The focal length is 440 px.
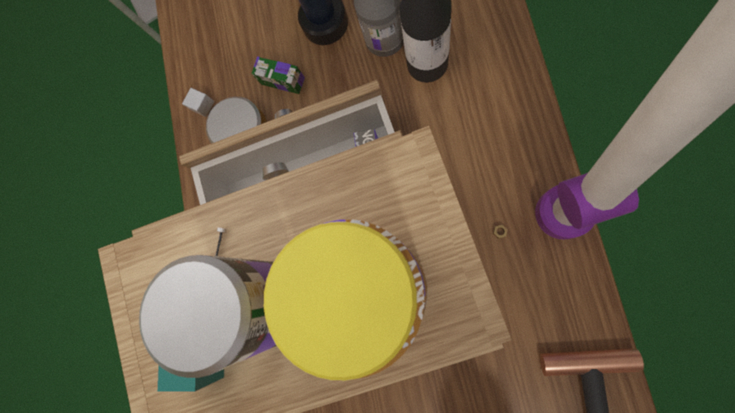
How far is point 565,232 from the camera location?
54.2cm

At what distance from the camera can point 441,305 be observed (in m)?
0.336

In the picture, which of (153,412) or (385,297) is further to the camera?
(153,412)

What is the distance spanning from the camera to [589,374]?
523 millimetres

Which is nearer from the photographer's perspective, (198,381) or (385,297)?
(385,297)

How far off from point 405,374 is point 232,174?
39.1cm

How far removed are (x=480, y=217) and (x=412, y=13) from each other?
27.4 centimetres

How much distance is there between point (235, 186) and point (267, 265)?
0.360 metres

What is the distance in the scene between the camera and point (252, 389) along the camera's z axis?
1.140ft

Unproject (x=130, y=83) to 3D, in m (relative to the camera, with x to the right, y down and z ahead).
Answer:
(-0.854, -0.445, 1.582)

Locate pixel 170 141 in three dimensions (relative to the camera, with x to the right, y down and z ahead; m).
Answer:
(-0.684, -0.226, 1.521)

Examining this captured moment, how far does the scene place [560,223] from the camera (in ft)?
1.788

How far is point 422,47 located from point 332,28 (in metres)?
0.166

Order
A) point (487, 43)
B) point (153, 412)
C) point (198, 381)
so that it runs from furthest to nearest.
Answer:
point (487, 43) → point (153, 412) → point (198, 381)

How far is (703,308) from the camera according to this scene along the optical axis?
1192 mm

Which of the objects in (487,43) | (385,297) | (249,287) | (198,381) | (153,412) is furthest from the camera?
(487,43)

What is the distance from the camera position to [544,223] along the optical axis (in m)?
0.551

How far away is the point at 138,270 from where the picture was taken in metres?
0.379

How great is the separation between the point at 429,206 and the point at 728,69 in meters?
0.197

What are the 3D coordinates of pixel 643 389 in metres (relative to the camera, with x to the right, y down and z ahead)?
(0.336, 0.223, 0.534)

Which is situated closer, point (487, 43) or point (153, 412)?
point (153, 412)

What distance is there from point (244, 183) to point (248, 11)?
0.287 meters

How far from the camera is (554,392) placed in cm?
54.8
